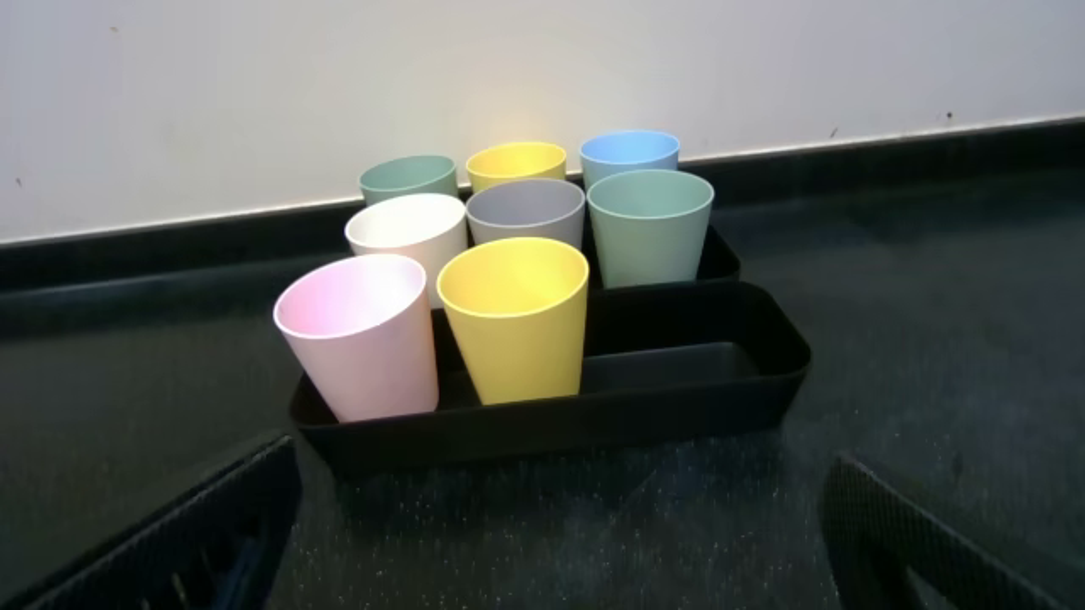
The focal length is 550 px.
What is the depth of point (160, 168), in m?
0.470
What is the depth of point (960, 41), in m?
0.447
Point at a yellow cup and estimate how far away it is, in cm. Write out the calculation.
Position in the image: (514, 282)
Edges: (508, 240), (527, 398)
Span in the image = sqrt((527 - 508)^2 + (398 - 240)^2) = 159 px
Real span ≈ 8.4 cm
Depth = focal length * real span / span in the image = 550 * 8.4 / 159 = 29.1 cm
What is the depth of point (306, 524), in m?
0.265
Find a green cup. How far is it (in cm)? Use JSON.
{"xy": [650, 204], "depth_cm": 36.6}
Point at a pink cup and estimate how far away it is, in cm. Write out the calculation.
Position in the image: (351, 310)
Edges: (345, 259), (366, 419)
Span in the image = sqrt((366 - 345)^2 + (419 - 259)^2) = 161 px
Real span ≈ 8.5 cm
Depth = focal length * real span / span in the image = 550 * 8.5 / 161 = 29.0 cm
